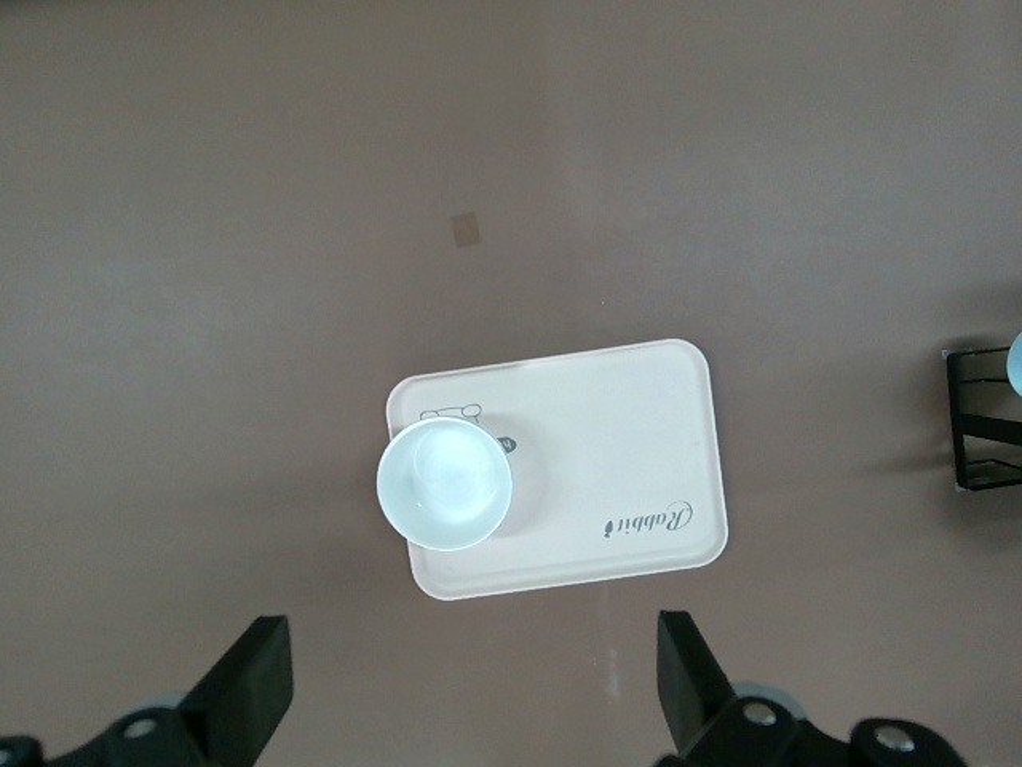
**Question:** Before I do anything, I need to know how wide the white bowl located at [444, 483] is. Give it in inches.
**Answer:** 4.6 inches.

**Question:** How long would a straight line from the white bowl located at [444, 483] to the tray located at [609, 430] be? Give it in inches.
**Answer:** 6.4 inches.

